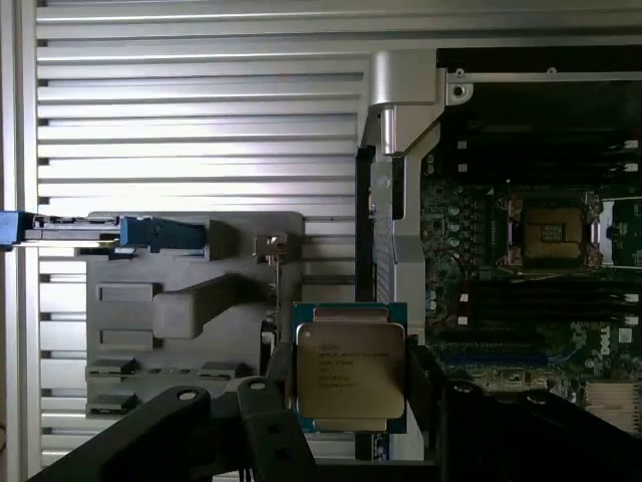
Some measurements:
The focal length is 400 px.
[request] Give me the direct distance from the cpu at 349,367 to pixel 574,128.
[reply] Just about 334 millimetres.
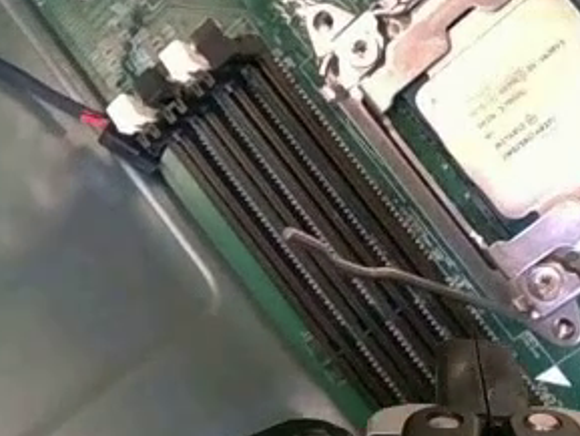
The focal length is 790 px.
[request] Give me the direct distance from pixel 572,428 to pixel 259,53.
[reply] Just about 122 millimetres.
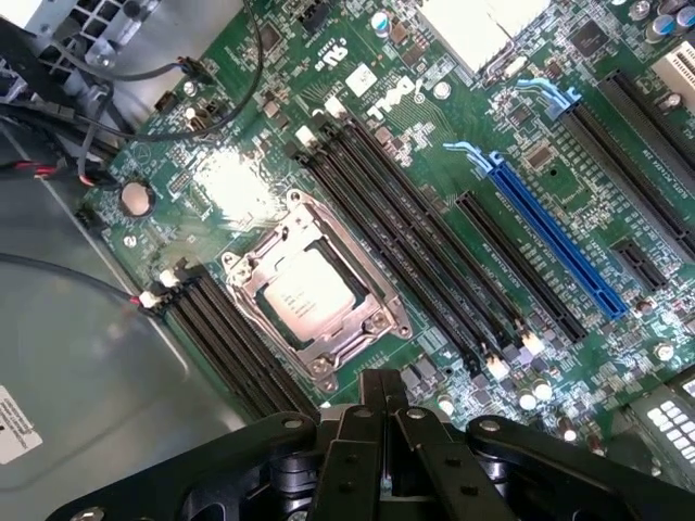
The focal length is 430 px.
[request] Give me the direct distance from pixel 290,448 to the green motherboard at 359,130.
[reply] Just about 164 millimetres.
